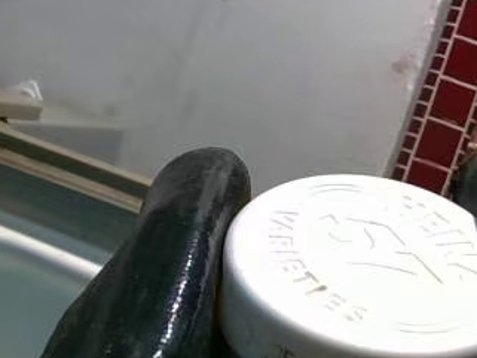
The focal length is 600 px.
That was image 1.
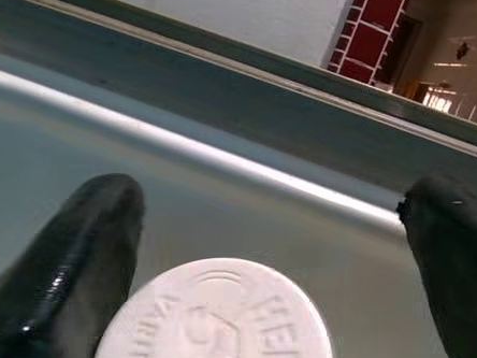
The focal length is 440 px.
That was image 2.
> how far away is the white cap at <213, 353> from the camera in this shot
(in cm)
Close to 6.7 cm.
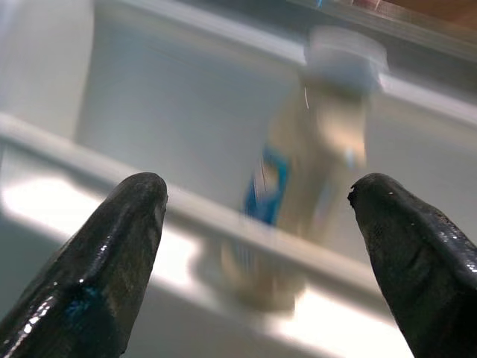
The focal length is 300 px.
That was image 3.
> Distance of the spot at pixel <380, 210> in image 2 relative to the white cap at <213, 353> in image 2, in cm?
Straight line: 9.8 cm.
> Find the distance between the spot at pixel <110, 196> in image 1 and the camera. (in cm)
About 29.7 cm.
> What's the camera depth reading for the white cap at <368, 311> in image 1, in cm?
Close to 6.3 cm.
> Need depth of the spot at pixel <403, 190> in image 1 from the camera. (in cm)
Estimated at 8.4 cm.
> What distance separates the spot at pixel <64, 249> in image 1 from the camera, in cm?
I'd say 29.4 cm.
